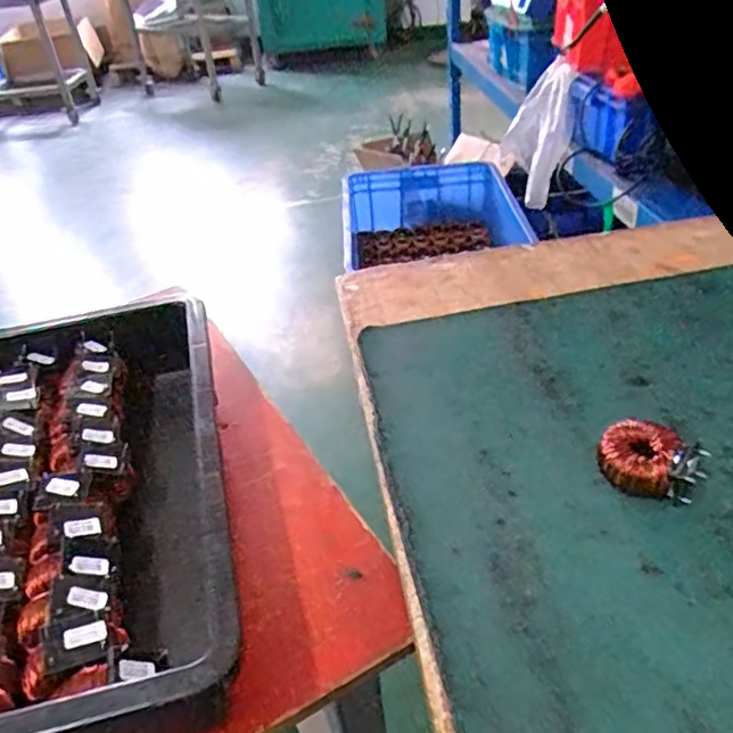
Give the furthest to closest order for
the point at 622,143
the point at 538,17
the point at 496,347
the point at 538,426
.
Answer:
the point at 538,17, the point at 622,143, the point at 496,347, the point at 538,426

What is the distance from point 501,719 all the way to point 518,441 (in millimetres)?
197

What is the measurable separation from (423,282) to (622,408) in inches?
9.76

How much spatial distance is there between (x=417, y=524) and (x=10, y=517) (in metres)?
0.26

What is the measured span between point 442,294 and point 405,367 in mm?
122

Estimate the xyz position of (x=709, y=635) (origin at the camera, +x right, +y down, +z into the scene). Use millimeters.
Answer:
(179, 140, 340)

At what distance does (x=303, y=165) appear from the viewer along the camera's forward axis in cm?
277.7

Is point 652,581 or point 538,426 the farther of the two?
point 538,426

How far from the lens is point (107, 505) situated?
0.43 meters

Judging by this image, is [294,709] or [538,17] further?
[538,17]

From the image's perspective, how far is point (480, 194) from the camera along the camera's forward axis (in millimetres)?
1807

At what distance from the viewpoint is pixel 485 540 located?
39.8cm

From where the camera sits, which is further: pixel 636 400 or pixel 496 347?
pixel 496 347

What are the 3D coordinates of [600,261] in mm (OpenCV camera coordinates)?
(230, -103, 642)

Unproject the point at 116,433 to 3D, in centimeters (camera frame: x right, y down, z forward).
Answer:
(-18.8, 5.0, 49.2)

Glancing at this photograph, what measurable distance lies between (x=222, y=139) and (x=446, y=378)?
2452mm

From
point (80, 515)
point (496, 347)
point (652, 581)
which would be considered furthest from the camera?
point (496, 347)

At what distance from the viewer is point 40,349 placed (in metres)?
0.55

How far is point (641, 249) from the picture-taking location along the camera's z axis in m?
0.65

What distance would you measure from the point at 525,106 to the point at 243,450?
4.140ft

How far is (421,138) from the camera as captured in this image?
2.04m

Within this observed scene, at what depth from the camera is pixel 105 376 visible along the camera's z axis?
0.54 m

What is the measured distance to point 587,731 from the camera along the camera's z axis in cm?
30.8
